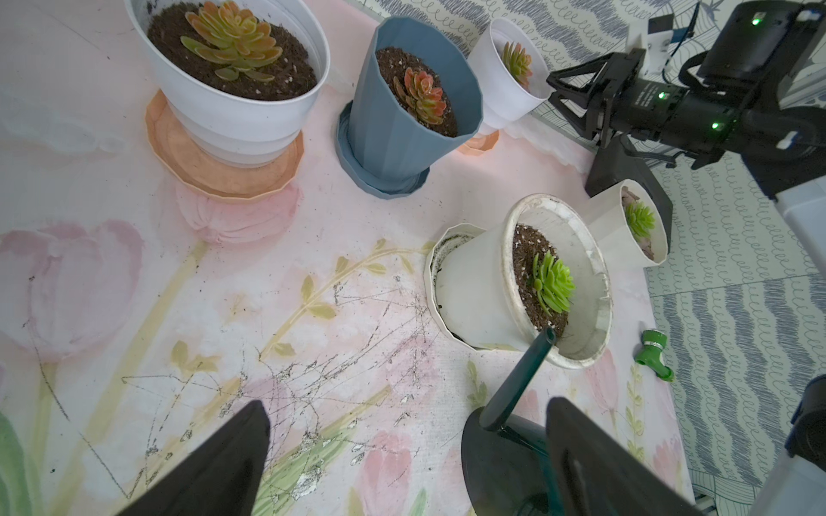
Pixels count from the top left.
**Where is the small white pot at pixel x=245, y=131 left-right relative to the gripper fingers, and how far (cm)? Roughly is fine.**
Roughly 13 cm left for the small white pot at pixel x=245, y=131.

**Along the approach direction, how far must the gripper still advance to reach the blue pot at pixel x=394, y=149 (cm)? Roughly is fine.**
26 cm in the pointing direction.

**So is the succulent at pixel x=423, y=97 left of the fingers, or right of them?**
The answer is right.

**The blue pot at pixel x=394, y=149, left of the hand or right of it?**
Left, judging by the image.

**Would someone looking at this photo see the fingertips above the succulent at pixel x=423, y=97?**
Nope.

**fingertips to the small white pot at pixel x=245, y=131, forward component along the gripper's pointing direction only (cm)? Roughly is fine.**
18 cm or so.

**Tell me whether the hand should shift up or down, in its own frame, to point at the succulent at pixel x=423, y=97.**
In the tool frame, pointing straight at the succulent at pixel x=423, y=97 requires the gripper to move up.

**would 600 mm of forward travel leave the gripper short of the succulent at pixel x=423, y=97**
nope

